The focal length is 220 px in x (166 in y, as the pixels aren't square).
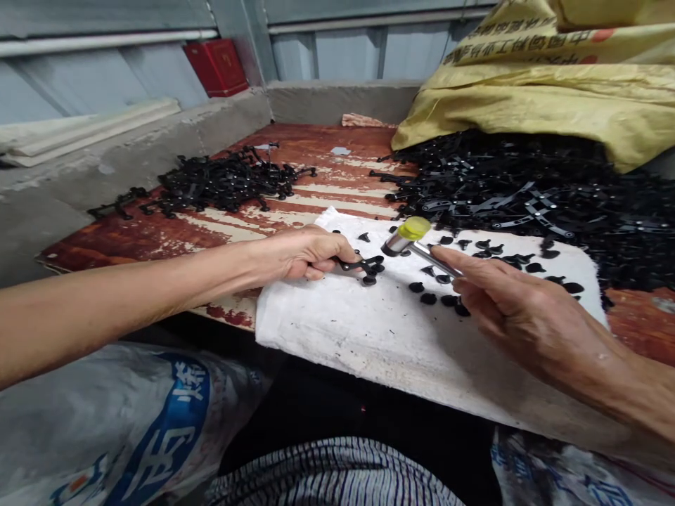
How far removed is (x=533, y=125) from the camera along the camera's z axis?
344mm

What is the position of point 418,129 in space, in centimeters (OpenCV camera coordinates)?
(17.3, -35.2, 48.2)

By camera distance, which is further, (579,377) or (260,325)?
(260,325)

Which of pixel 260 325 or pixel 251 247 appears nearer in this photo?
pixel 251 247

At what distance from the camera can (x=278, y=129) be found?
71.4cm

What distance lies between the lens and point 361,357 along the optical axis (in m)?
0.214

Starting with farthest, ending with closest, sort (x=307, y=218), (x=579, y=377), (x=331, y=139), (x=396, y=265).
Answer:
(x=331, y=139), (x=307, y=218), (x=396, y=265), (x=579, y=377)

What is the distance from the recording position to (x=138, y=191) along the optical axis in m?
0.459

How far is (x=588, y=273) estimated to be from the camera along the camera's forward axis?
262mm

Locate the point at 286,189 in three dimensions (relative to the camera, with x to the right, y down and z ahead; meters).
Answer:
(-0.100, -0.163, 0.420)

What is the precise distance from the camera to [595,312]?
23.7cm

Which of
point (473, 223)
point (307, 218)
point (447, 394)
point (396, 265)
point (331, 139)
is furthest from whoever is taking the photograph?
point (331, 139)

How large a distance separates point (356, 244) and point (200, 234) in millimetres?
266

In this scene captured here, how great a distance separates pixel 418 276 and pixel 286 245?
0.169 m

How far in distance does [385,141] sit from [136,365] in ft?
2.741

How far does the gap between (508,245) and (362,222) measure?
194 millimetres

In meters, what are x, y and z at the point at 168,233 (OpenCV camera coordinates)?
(-0.293, -0.044, 0.367)

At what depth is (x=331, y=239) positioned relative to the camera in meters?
0.198

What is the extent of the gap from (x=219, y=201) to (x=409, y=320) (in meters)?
0.397

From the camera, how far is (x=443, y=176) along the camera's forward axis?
38.9cm

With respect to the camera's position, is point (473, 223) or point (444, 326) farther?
point (473, 223)

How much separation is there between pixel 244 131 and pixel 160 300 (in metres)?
0.781

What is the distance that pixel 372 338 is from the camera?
21.5cm
